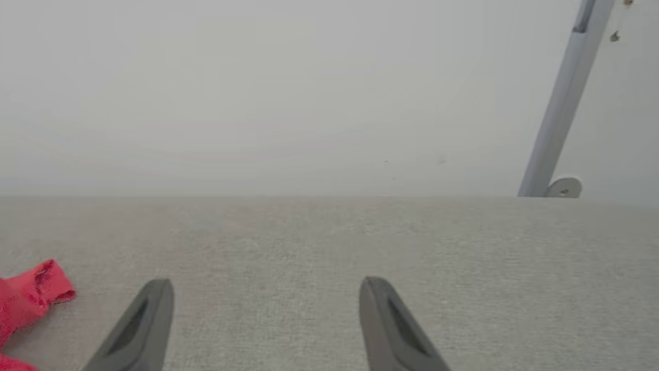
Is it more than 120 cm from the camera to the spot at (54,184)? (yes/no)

no

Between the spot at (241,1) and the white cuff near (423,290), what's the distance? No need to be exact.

I can't tell, because I don't see any white cuff.

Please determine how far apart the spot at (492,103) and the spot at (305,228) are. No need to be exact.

roughly 31 cm

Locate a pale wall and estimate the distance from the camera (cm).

(126,18), 47 cm

